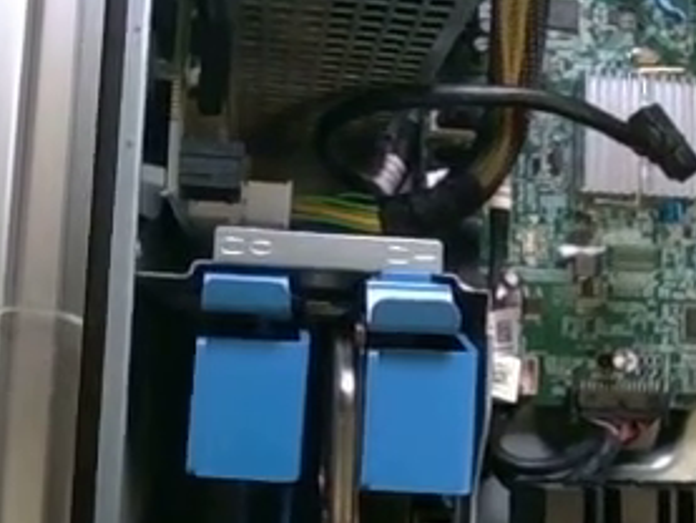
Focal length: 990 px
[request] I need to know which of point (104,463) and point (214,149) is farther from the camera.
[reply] point (214,149)
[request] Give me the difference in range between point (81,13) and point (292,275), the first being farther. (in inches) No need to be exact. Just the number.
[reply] 6
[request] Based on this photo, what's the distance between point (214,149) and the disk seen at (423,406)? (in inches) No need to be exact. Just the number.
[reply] 3
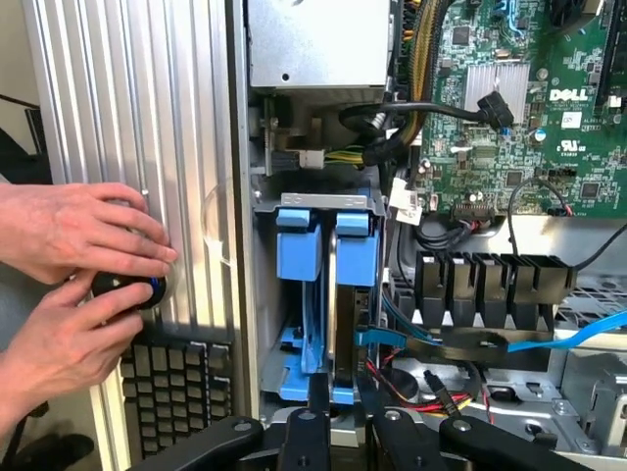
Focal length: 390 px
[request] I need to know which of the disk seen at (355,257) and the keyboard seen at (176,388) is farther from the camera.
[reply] keyboard
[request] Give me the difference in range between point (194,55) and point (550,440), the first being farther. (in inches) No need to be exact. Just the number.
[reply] 5
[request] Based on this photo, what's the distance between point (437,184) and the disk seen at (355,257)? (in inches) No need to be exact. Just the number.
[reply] 6
